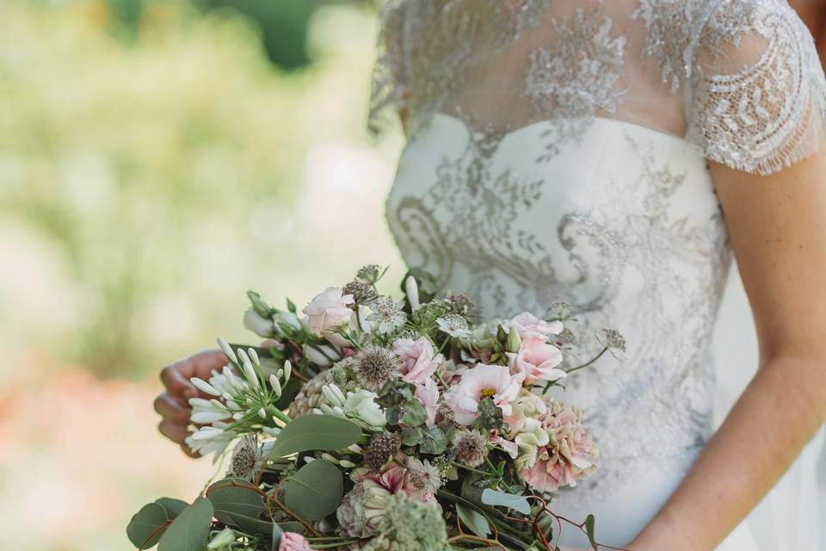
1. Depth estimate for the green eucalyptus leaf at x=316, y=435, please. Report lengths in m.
1.119
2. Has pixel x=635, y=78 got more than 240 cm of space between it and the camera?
nope
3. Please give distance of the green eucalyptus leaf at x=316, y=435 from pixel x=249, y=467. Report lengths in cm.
8.3
